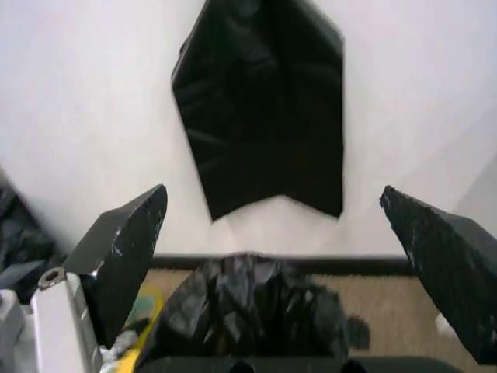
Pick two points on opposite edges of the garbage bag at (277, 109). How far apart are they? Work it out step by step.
Physical size ~ 28.7 cm
Edge pixels: (178, 109), (342, 109)
Size in pixels = 342 - 178 = 164 px
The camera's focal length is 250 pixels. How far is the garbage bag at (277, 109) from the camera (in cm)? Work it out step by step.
Distance from the camera = focal length * physical size / size in pixels = 250 * 28.7 / 164 = 43.8 cm
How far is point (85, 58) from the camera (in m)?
0.513
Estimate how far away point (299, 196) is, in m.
0.529
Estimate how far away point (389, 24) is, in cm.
39.4
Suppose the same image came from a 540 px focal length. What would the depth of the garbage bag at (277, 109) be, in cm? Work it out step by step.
Distance from the camera = focal length * physical size / size in pixels = 540 * 28.7 / 164 = 94.5 cm
